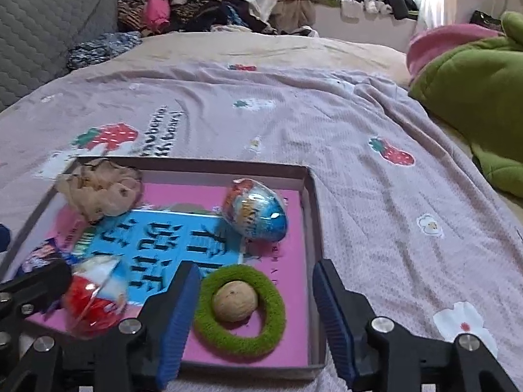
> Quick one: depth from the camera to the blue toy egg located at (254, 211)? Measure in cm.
around 26.3 cm
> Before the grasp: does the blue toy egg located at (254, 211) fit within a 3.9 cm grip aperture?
no
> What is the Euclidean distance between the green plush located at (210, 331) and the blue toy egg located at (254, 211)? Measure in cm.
around 10.9 cm
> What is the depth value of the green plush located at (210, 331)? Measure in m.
around 0.199 m
